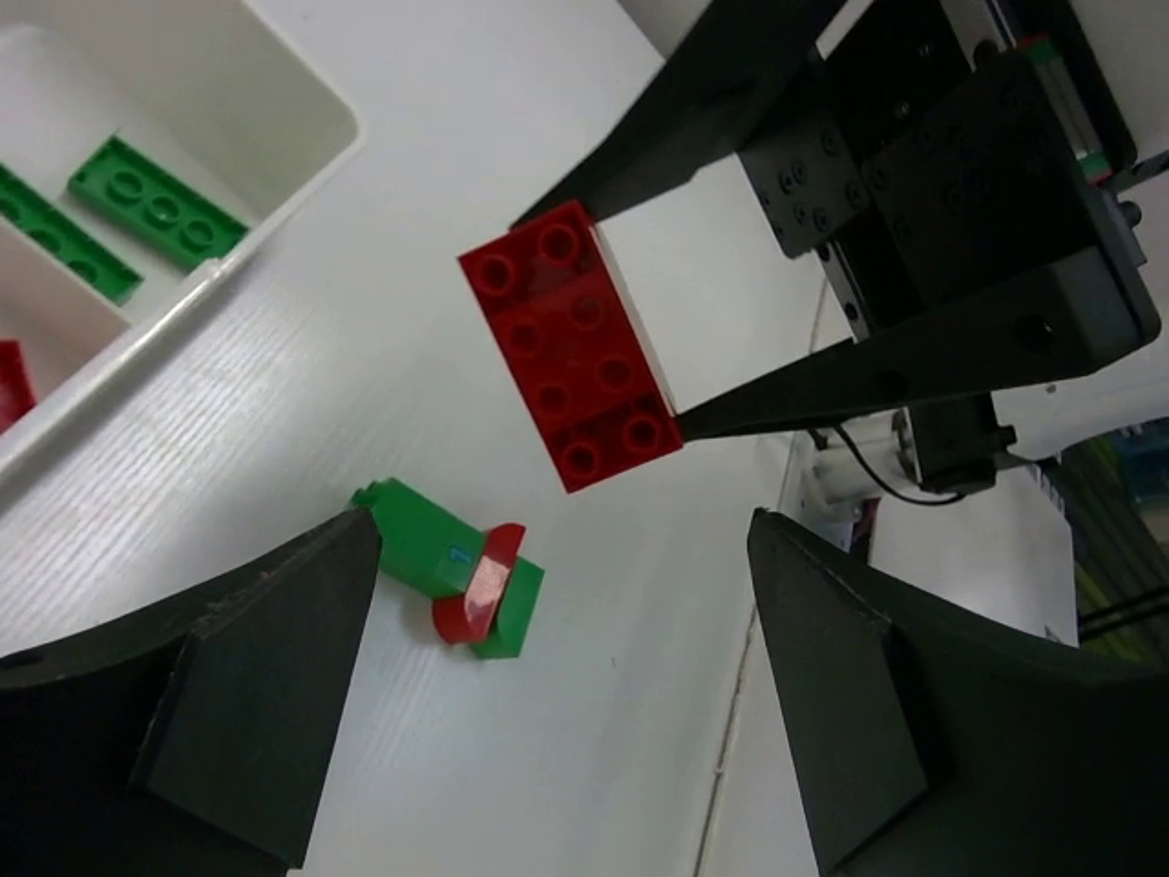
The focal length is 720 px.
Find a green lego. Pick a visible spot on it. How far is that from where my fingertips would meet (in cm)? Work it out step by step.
Where the fingertips would meet: pixel (558, 528), depth ≈ 14.9 cm
Green lego: pixel (431, 549), depth ≈ 33.6 cm
Ahead = object depth - fingertip depth = 33.6 - 14.9 = 18.7 cm
Right of the fingertips ≈ -6.8 cm
Down from the fingertips ≈ 3.3 cm
Total distance = sqrt(ahead^2 + right^2 + down^2) = sqrt(18.7^2 + (-6.8)^2 + 3.3^2) = 20.2 cm
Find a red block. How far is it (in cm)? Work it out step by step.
Location: (541, 282)
Edge pixels: (519, 228), (630, 466)
Span in the image = sqrt((630 - 519)^2 + (466 - 228)^2) = 263 px
True span ≈ 6.2 cm
Distance from the camera = focal length * true span / span in the image = 720 * 6.2 / 263 = 17.0 cm
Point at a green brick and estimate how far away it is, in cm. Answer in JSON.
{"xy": [119, 181], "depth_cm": 30.7}
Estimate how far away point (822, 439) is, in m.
0.604
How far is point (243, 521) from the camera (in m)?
0.312
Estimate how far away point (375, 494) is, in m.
0.330
